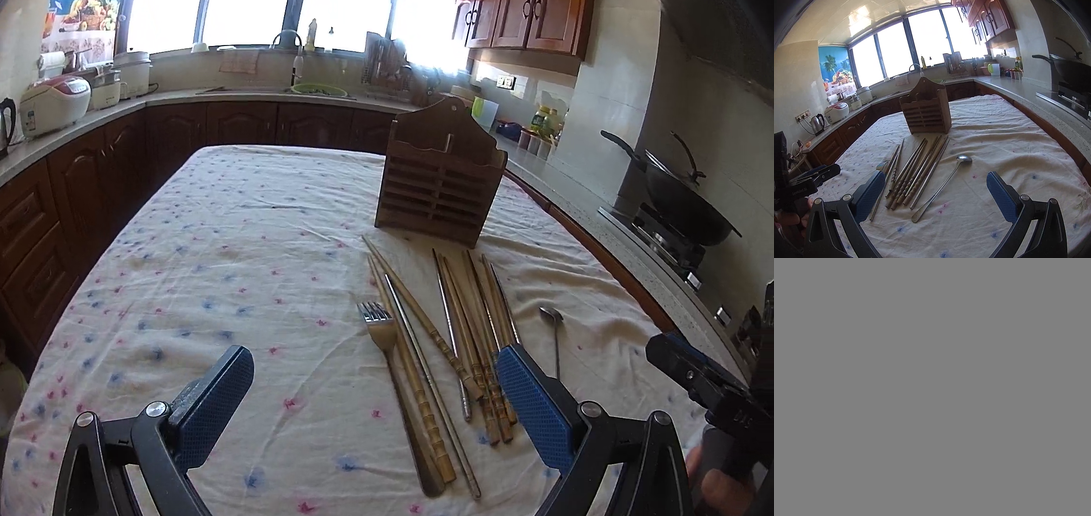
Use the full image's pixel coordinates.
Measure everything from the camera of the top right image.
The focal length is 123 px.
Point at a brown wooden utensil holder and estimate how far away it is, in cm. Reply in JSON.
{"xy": [925, 111], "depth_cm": 37.4}
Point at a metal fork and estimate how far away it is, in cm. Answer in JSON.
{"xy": [882, 165], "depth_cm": 30.5}
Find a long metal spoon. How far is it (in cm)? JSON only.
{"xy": [944, 182], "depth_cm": 22.0}
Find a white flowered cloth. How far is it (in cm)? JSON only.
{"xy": [1002, 139], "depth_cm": 28.8}
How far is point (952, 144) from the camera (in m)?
0.33
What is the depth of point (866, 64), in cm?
188.2
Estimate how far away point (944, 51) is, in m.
1.73
